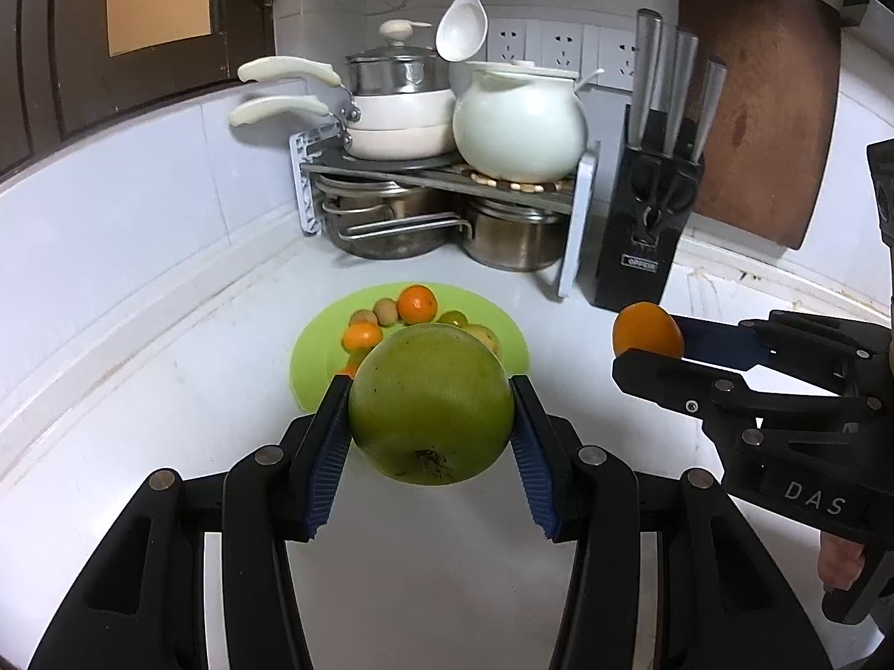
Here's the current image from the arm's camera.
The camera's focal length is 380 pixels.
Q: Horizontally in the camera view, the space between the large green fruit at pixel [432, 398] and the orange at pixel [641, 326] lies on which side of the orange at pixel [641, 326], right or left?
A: left
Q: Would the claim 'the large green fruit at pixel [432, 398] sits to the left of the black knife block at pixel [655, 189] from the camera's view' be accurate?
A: yes
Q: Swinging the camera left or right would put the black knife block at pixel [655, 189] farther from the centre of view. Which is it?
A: left
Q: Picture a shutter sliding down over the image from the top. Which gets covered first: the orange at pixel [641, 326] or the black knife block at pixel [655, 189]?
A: the black knife block
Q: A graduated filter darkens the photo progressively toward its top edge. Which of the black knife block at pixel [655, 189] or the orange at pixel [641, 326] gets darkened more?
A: the black knife block
